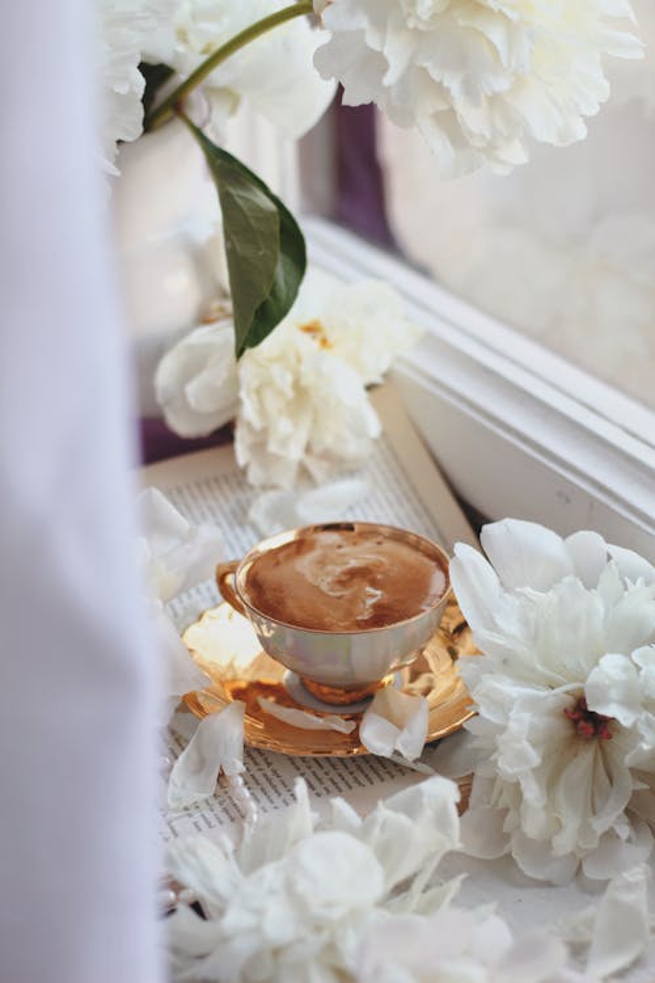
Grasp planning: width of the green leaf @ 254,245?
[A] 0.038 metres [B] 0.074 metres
A
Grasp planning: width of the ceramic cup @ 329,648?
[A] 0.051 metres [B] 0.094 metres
B
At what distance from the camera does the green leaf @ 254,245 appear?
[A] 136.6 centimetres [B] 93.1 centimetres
B
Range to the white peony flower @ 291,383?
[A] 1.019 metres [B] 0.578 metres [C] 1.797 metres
A
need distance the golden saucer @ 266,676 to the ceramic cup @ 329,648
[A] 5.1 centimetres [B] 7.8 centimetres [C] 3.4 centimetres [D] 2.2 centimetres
B
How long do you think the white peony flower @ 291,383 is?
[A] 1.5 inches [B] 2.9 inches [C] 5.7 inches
C
